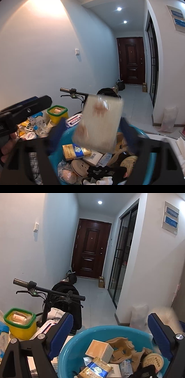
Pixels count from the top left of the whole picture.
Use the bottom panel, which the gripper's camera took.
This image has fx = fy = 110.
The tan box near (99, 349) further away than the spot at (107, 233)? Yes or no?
no
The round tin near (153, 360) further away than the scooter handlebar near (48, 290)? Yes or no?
no
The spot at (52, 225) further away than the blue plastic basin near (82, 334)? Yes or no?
yes
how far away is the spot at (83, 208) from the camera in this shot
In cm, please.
300.2 cm
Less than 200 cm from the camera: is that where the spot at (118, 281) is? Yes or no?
no
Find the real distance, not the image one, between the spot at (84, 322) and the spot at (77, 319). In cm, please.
57.0 cm
